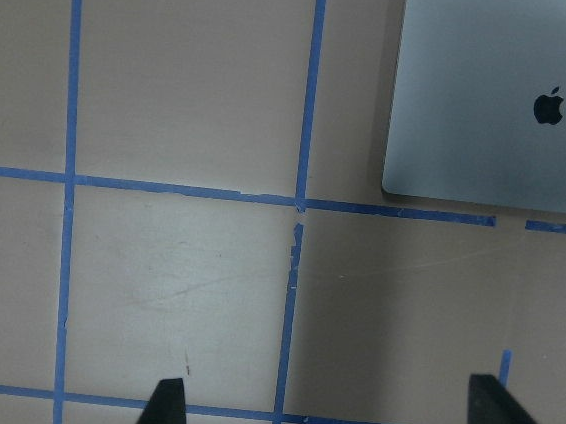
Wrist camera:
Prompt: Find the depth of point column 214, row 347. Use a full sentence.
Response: Along the camera's viewing axis, point column 214, row 347 is 504 millimeters out.

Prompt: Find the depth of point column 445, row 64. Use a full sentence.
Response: Along the camera's viewing axis, point column 445, row 64 is 462 millimeters out.

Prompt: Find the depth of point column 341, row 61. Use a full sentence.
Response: Along the camera's viewing axis, point column 341, row 61 is 471 millimeters out.

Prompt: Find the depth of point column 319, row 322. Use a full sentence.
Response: Along the camera's viewing axis, point column 319, row 322 is 500 millimeters out.

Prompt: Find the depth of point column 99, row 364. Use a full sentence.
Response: Along the camera's viewing axis, point column 99, row 364 is 507 millimeters out.

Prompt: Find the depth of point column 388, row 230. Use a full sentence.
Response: Along the camera's viewing axis, point column 388, row 230 is 488 millimeters out.

